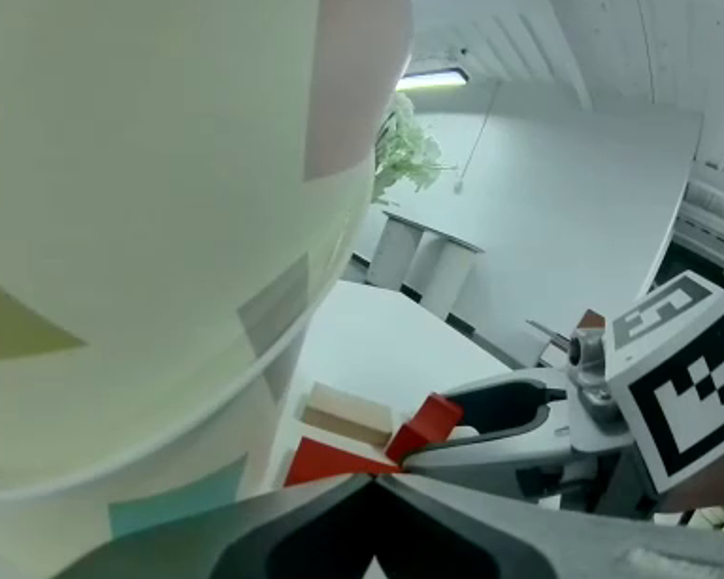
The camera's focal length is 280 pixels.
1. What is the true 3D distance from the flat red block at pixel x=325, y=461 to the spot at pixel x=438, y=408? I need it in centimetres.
Around 9.9 cm.
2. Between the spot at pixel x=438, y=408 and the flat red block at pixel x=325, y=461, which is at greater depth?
The spot at pixel x=438, y=408.
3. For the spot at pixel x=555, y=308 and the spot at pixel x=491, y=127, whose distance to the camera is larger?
The spot at pixel x=491, y=127.
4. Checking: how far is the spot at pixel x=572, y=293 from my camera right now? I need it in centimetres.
Around 194.6 cm.
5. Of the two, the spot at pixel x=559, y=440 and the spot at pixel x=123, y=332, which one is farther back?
The spot at pixel x=559, y=440.
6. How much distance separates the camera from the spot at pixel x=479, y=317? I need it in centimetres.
Around 245.5 cm.
